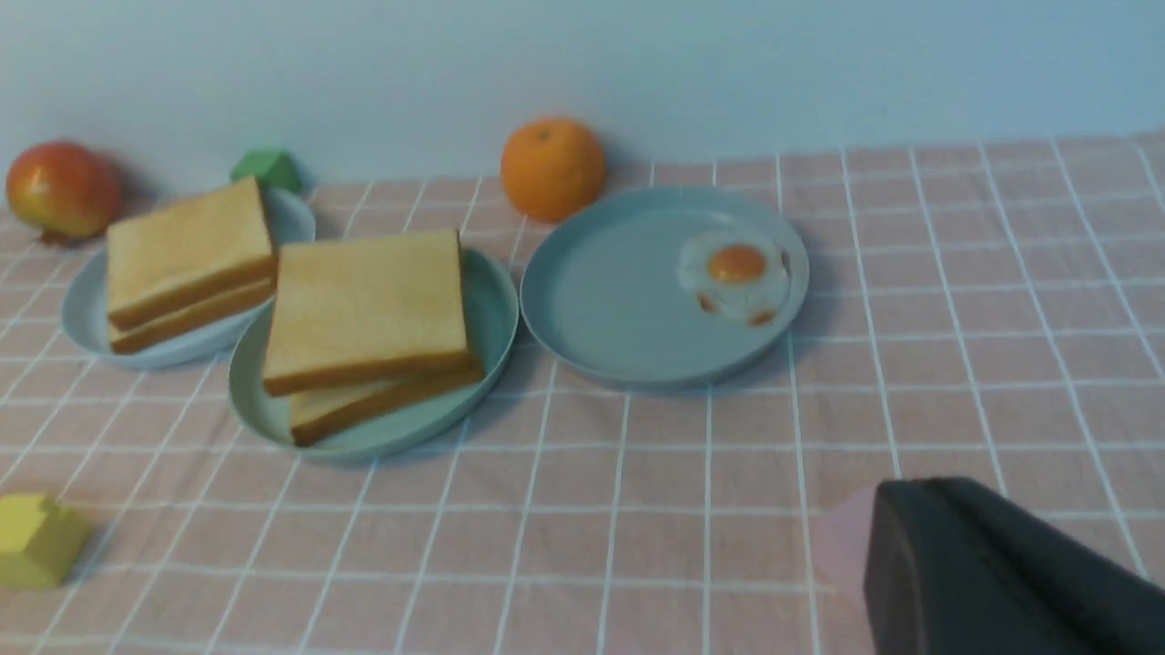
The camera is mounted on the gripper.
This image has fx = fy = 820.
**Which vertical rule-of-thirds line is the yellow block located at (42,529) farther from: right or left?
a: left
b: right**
b

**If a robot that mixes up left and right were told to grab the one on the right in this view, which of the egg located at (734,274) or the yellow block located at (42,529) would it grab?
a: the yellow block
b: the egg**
a

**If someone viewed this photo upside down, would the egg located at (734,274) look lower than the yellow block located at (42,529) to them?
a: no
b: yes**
b

